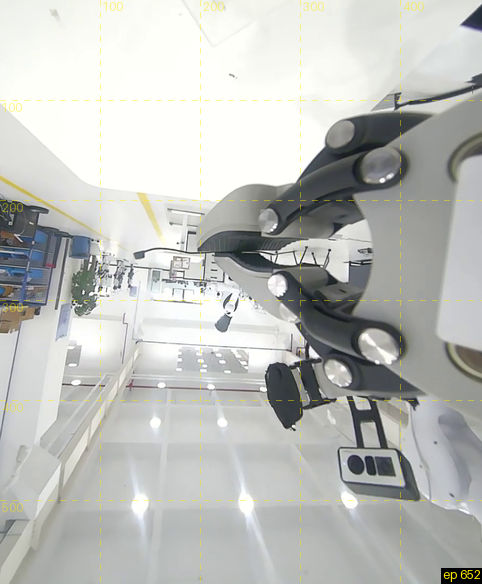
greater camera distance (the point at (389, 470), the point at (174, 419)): the point at (174, 419)
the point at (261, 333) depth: 775.7 centimetres
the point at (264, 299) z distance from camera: 10.1 centimetres
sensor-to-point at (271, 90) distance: 29.4 centimetres
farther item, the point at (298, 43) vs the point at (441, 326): the point at (298, 43)
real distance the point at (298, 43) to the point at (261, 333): 768.2 centimetres
